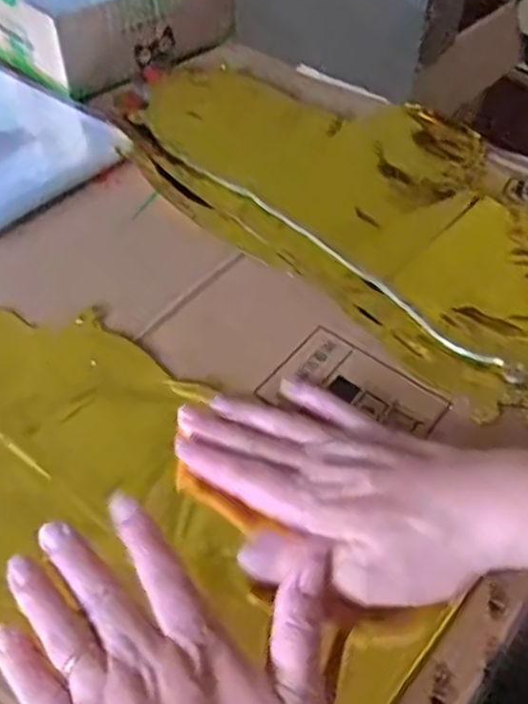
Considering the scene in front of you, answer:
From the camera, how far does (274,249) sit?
1.574 ft

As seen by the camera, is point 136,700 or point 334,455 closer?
point 136,700

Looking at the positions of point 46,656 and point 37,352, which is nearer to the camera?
point 46,656

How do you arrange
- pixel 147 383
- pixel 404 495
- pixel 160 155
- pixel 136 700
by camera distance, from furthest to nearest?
1. pixel 160 155
2. pixel 147 383
3. pixel 404 495
4. pixel 136 700

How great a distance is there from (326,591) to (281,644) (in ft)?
0.090

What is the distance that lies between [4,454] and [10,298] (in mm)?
117

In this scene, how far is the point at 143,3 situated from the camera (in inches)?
22.95

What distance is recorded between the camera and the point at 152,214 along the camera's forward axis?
499mm

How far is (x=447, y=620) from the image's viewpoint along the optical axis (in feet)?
1.099

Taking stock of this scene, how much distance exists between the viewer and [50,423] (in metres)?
0.393

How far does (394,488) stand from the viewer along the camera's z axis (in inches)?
12.87

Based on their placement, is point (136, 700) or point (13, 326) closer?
point (136, 700)

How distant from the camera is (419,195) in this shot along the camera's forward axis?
22.89 inches

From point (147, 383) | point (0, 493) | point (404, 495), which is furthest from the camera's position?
point (147, 383)

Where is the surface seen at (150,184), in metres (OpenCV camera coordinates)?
(-0.078, -0.115, 0.508)

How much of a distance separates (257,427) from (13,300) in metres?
0.181

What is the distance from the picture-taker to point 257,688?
0.286 m

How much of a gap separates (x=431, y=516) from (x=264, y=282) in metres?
0.198

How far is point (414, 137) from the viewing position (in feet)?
1.968

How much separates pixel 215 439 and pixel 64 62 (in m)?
0.361

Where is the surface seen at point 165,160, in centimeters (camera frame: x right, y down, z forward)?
(-7.1, -13.9, 54.0)

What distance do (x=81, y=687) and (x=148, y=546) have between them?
60 mm

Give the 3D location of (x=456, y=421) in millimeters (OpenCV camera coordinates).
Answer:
(105, 37, 407)
